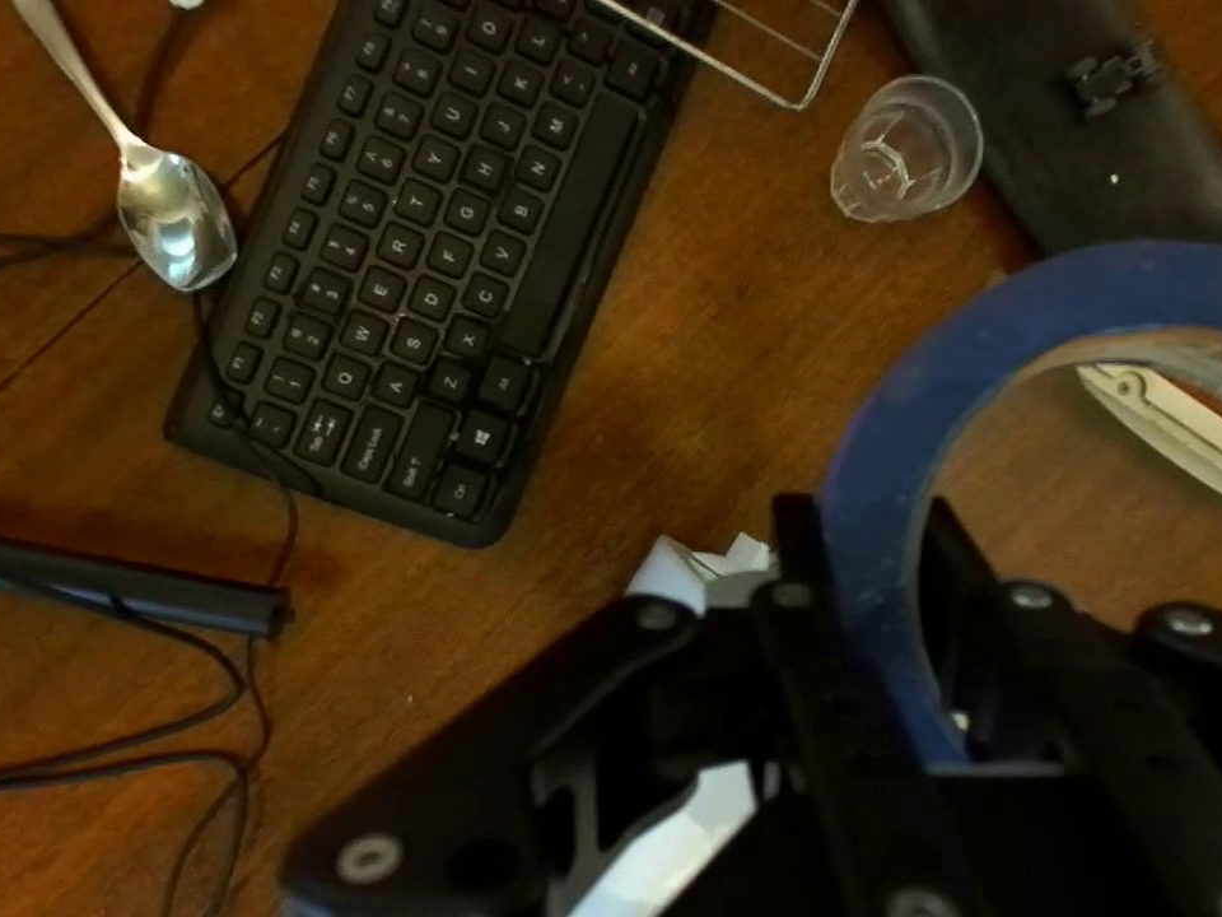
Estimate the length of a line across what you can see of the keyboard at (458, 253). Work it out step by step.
True size ≈ 13.5 cm
Edge pixels: (271, 177), (595, 309)
Size in the image = √((595 − 271)² + (309 − 177)²) = 350 px
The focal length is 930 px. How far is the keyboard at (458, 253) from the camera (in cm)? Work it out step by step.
Distance = focal length × true size ÷ size in the image = 930 × 13.5 ÷ 350 = 35.9 cm
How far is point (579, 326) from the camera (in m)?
0.396
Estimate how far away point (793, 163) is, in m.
0.414
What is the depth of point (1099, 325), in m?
0.149
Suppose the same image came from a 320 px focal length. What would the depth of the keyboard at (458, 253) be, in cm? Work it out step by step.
Distance = focal length × true size ÷ size in the image = 320 × 13.5 ÷ 350 = 12.3 cm
